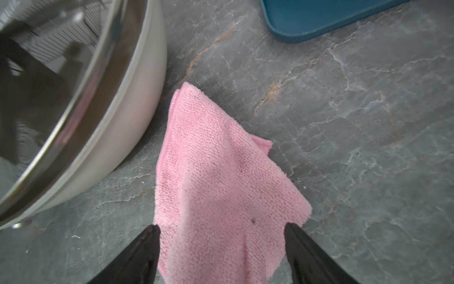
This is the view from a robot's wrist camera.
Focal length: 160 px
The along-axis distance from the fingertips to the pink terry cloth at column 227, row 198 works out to 32 mm.
